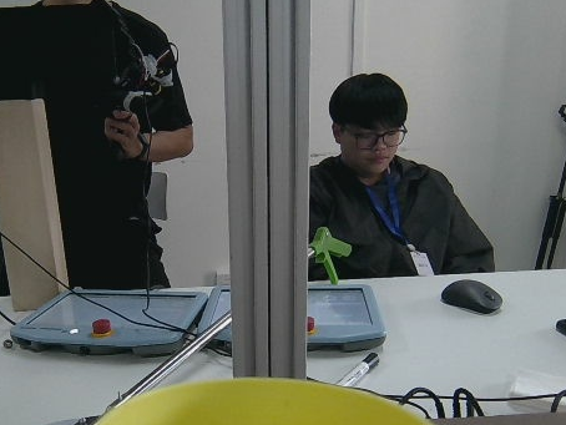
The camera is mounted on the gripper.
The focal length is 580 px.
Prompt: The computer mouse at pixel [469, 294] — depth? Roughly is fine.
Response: About 105cm

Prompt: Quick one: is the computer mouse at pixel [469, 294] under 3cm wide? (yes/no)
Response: No

